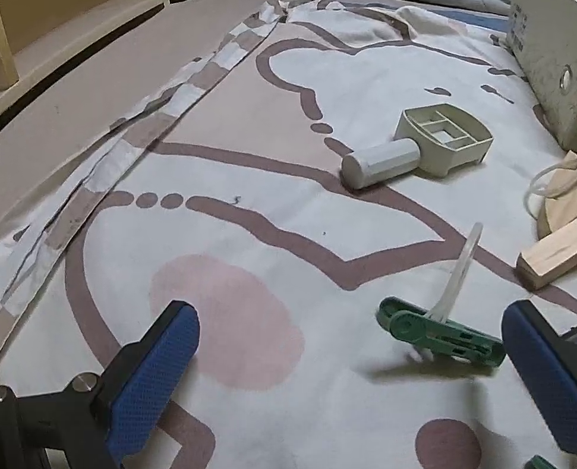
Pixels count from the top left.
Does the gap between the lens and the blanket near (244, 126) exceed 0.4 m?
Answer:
No
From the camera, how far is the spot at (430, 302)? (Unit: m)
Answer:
0.141 m
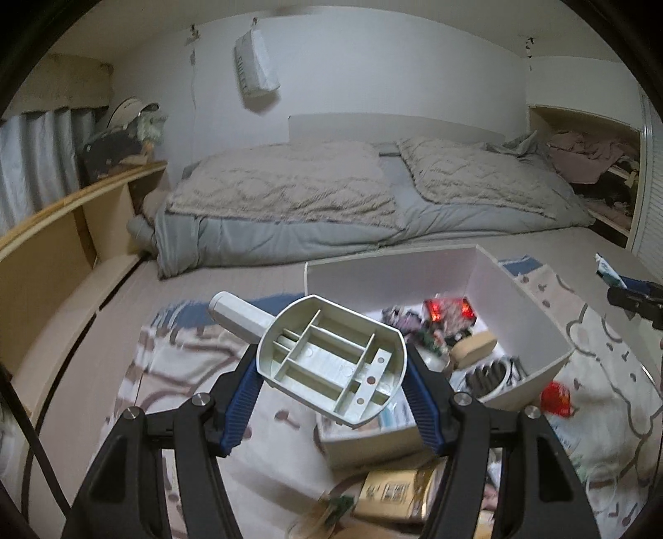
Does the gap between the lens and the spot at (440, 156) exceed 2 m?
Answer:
No
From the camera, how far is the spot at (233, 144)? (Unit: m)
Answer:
0.897 m
